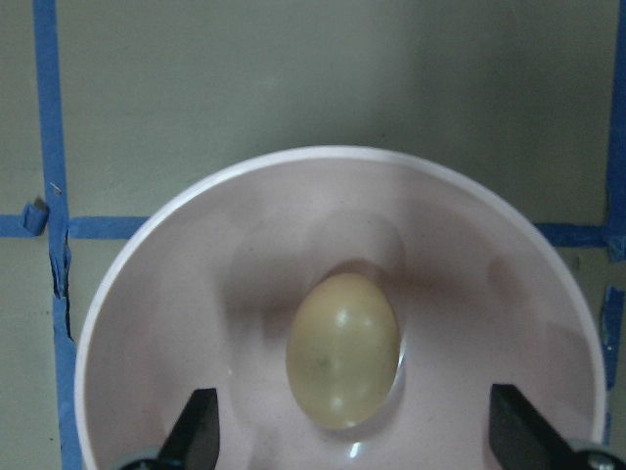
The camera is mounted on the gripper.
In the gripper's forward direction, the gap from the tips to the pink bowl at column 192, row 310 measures 1.5 cm.
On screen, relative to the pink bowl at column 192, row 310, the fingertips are lower.
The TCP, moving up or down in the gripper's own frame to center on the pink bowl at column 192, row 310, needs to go 2.8 cm up.
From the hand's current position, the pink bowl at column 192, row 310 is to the left.
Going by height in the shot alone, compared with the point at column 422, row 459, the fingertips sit higher.
